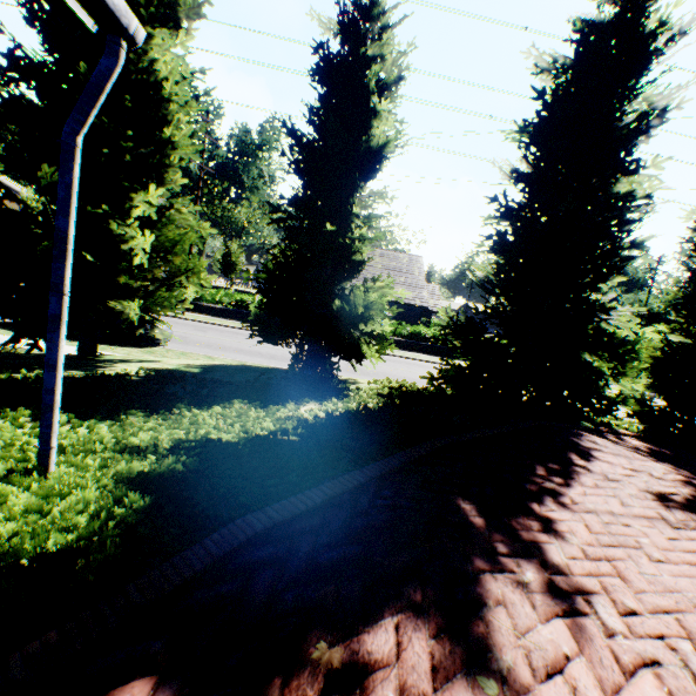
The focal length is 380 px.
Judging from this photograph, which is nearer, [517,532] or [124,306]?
[517,532]

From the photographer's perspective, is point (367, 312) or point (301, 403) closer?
point (301, 403)

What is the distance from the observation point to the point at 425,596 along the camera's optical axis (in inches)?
89.6

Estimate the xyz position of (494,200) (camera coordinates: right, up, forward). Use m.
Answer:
(3.61, 3.65, 9.32)

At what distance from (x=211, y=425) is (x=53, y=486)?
89.0 inches

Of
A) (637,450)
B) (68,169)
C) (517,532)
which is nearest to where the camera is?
(68,169)

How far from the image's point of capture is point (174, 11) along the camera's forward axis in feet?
27.1

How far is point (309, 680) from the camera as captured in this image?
5.57 ft

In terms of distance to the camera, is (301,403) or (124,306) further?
(124,306)

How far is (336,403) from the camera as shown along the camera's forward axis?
24.2 ft

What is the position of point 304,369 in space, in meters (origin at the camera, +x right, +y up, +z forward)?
(-1.03, -0.49, 8.77)

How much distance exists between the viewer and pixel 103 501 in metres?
2.60

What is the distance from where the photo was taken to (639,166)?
8.00 m

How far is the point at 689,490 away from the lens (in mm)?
4991

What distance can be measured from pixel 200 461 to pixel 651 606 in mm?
3576

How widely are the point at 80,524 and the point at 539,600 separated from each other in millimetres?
2926

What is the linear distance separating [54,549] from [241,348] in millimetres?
15522

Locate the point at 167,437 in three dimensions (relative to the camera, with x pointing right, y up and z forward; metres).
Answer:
(-1.93, -0.95, 3.97)

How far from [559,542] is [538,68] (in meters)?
10.9

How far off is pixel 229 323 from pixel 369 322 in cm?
1734

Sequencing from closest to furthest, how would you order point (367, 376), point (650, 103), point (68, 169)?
point (68, 169), point (650, 103), point (367, 376)

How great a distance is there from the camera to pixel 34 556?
2.09 m

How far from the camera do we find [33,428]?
11.5 feet
